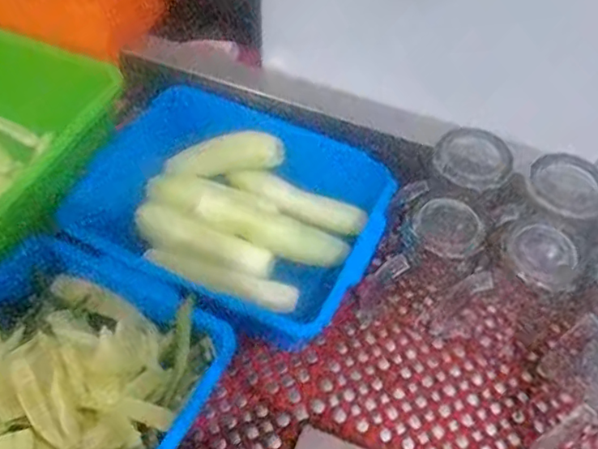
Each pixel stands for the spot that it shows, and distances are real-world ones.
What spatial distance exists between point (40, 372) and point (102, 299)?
98mm

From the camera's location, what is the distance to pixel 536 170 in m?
0.584

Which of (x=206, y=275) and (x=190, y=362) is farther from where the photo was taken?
(x=206, y=275)

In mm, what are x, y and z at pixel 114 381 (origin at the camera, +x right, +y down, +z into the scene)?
(-157, 133, 501)

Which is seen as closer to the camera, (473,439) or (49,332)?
(49,332)

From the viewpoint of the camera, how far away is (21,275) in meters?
0.557

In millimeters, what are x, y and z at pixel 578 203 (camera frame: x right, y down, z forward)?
(270, -20, 570)

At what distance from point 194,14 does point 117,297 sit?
1.454 ft

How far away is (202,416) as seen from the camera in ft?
1.912

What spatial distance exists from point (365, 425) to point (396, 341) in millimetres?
99

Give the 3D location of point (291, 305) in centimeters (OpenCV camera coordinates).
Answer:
(-0.8, 8.8, 63.5)

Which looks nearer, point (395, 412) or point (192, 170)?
point (395, 412)

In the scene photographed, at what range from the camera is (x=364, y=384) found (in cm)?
61.3

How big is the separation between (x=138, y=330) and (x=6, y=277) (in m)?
0.135

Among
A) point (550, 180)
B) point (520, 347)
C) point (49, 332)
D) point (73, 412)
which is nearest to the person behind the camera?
point (73, 412)

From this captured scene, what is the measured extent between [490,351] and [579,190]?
195 mm

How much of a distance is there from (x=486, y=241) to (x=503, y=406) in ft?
0.599

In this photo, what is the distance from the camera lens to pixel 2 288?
549 millimetres

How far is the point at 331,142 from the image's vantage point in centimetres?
70.4

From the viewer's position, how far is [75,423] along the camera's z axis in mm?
472

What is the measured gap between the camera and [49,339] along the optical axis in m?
0.518

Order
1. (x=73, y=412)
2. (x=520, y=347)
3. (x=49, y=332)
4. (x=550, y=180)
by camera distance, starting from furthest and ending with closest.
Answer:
(x=520, y=347) > (x=550, y=180) > (x=49, y=332) > (x=73, y=412)

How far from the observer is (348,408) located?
1.957ft
